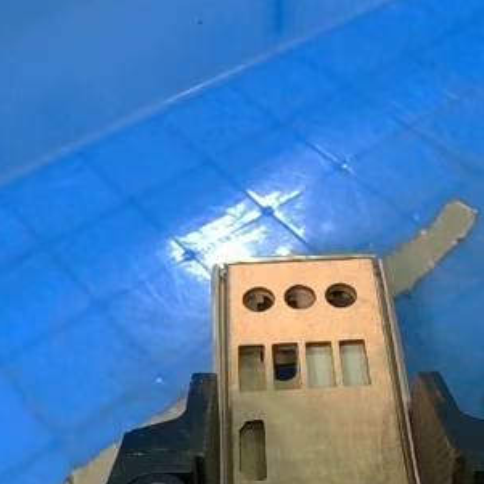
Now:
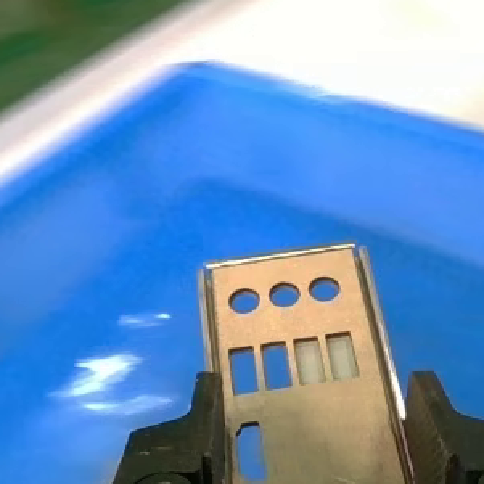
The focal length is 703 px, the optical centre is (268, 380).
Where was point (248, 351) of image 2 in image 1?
moved
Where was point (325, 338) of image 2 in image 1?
moved
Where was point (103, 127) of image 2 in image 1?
out of view
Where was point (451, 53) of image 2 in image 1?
out of view
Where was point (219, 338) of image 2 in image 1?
moved
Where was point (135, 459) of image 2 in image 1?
on the gripper
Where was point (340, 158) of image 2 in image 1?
out of view
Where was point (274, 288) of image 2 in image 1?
moved
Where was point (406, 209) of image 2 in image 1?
out of view
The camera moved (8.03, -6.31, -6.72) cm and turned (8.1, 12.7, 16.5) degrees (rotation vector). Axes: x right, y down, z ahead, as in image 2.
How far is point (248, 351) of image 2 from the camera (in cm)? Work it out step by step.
In image 1: it moved, so can't triangulate
Depth by eye ≈ 17.9 cm
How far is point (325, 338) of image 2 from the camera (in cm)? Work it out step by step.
In image 1: it moved, so can't triangulate
Depth by eye ≈ 17.8 cm
